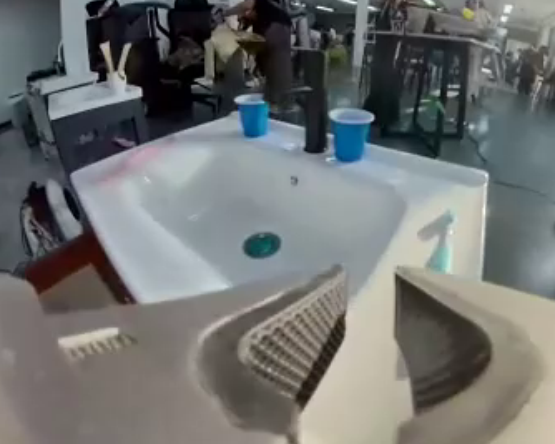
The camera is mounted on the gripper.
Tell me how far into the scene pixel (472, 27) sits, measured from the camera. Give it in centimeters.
69.2 cm.

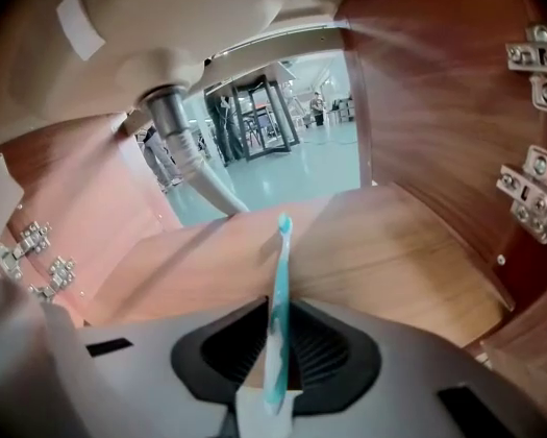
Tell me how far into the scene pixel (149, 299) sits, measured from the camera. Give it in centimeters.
16.0 cm.

